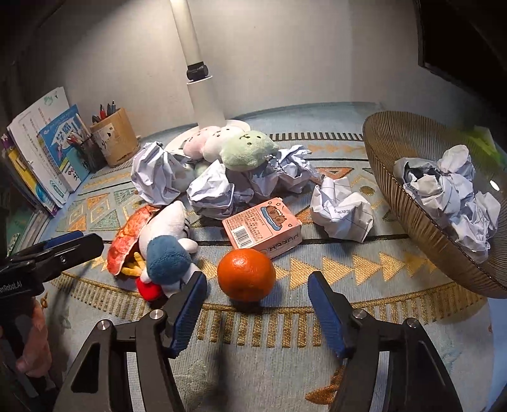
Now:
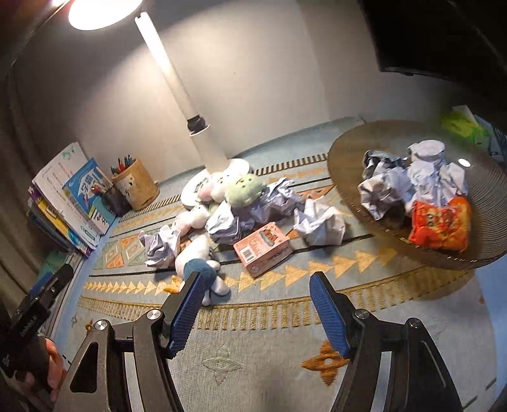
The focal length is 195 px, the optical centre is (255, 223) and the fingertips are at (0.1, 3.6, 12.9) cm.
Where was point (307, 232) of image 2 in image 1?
[333, 219]
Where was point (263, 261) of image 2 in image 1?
[263, 249]
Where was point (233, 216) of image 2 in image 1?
[227, 181]
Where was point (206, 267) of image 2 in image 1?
[177, 249]
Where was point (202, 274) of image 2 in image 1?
[171, 261]
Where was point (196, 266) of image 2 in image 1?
[161, 246]
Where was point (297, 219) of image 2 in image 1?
[319, 200]
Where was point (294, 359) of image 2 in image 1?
[296, 391]
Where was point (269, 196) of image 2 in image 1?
[279, 162]
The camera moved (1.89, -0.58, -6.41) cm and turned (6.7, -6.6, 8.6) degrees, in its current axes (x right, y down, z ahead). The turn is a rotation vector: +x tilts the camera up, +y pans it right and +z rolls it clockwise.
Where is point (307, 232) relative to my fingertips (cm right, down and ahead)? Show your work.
Same point in image 1: (333, 219)
Lens distortion: small
Corrected for the turn = (333, 219) rotated by (-6.7, 6.6, -8.6) degrees = (361, 228)
Shift in x = 361 − 307 = 54 px
Pixels from centre = 361 − 255 = 106 px
Depth = (focal length × move right − pixels from centre × move ahead) ÷ shift = (195 × 1.89 − 106 × (-6.41)) ÷ 54 = (368.55 − (-679.46)) ÷ 54 = 1048.01 ÷ 54 = 19.4 cm
Right of the camera = (x − centre x) × depth ÷ focal length = (307 − 255) × 19.4 ÷ 195 = 5.2 cm
Down from the camera = (y − centre y) × depth ÷ focal length = (232 − 223) × 19.4 ÷ 195 = 0.9 cm
From the fingertips = (right, down, depth) − fingertips = (5.2, 0.9, 19.4) − (0.1, 3.6, 12.9) = (5.1, -2.7, 6.5) cm
Between the fingers? no
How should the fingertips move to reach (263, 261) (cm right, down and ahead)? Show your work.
Same point in image 1: (263, 249)
Lens distortion: small
Corrected for the turn = (263, 249) rotated by (-6.7, 6.6, -8.6) degrees = (292, 270)
Shift in x = 292 − 263 = 29 px
Pixels from centre = 292 − 255 = 37 px
Depth = (focal length × move right − pixels from centre × move ahead) ÷ shift = (195 × 1.89 − 37 × (-6.41)) ÷ 29 = (368.55 − (-237.17)) ÷ 29 = 605.72 ÷ 29 = 20.9 cm
Right of the camera = (x − centre x) × depth ÷ focal length = (263 − 255) × 20.9 ÷ 195 = 0.9 cm
Down from the camera = (y − centre y) × depth ÷ focal length = (261 − 223) × 20.9 ÷ 195 = 4.1 cm
From the fingertips = (right, down, depth) − fingertips = (0.9, 4.1, 20.9) − (0.1, 3.6, 12.9) = (0.8, 0.5, 8.0) cm
Between the fingers? no
